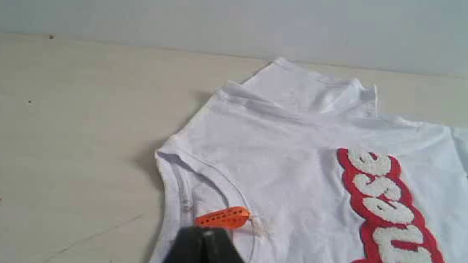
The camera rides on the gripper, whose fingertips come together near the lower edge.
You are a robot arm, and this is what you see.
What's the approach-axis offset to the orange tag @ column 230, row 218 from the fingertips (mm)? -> around 204 mm
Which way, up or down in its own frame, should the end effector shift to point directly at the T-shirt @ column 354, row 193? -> down
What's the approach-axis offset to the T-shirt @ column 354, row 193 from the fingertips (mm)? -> around 273 mm
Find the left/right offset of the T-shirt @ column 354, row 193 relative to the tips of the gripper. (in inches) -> right by 6 in
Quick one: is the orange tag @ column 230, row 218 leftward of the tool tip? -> no
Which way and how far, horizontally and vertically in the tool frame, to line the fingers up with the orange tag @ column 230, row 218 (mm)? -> right by 24 mm; down by 106 mm
